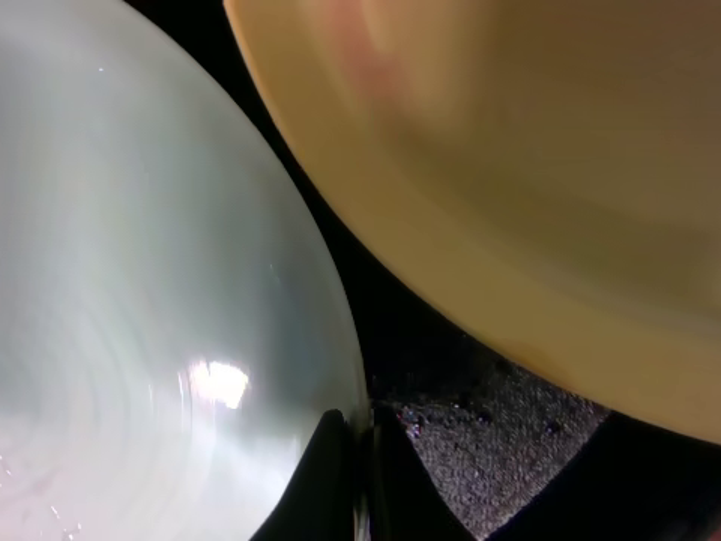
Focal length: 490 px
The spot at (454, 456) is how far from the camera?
The spot at (454, 456) sits about 11.1 cm away.
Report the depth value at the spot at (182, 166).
Estimated at 9.3 cm.
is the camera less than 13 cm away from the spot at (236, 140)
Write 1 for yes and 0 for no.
1
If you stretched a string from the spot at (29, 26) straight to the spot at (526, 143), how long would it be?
approx 9.5 cm
